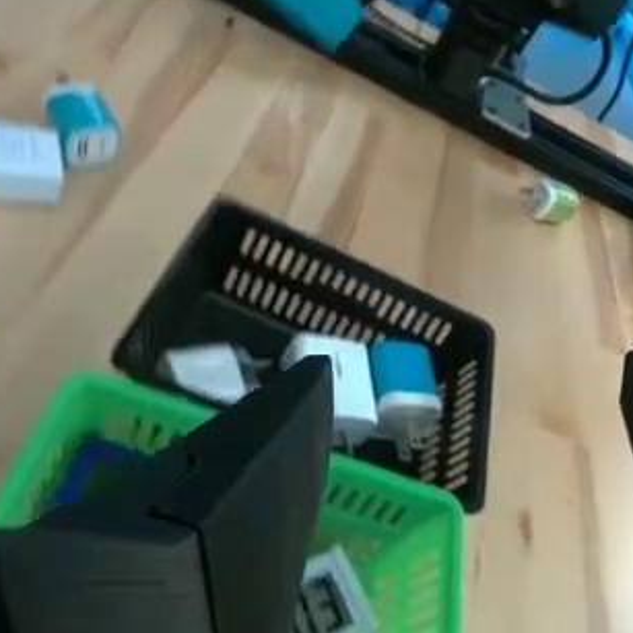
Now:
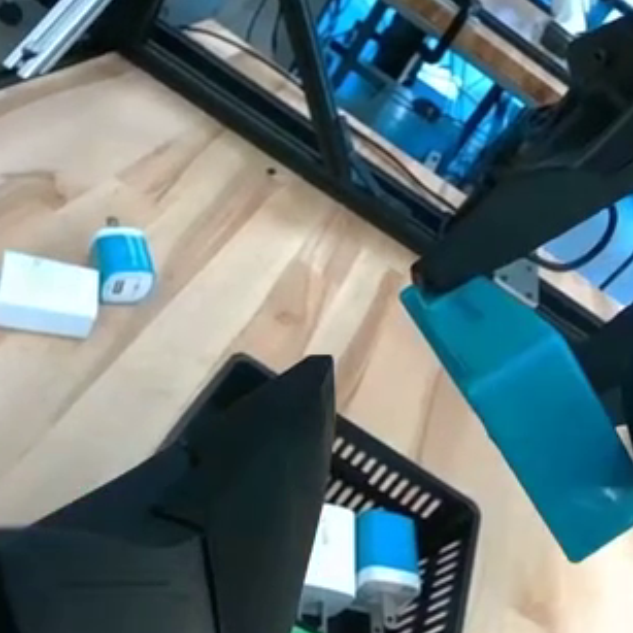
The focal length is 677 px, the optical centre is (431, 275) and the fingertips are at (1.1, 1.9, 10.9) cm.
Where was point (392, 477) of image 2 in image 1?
[399, 307]
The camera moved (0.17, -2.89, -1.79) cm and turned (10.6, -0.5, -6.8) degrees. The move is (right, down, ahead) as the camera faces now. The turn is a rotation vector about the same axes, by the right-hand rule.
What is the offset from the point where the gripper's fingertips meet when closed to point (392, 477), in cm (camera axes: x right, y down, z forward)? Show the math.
In image 1: (399, 307)
Lens distortion: small
Corrected for the turn = (399, 307) rotated by (-10.6, 0.5, 6.8) degrees = (393, 431)
Disparity in y = 431 - 477 = -46 px
Pixels from centre = 431 - 275 = 156 px
Depth = (focal length * move down - pixels from centre * move ahead) / disparity = (677 * (-2.89) - 156 * (-1.79)) / (-46) = (-1956.53 - (-279.24)) / (-46) = -1677.29 / (-46) = 36.5 cm
Right of the camera = (x - centre x) * depth / focal length = (392 - 431) * 36.5 / 677 = -2.1 cm
Down from the camera = (y - centre y) * depth / focal length = (477 - 275) * 36.5 / 677 = 10.9 cm
Offset = (right, down, depth) - fingertips = (-2.1, 10.9, 36.5) - (1.1, 1.9, 10.9) = (-3.2, 9.0, 25.6) cm
Would the fingertips close on that exact spot? no
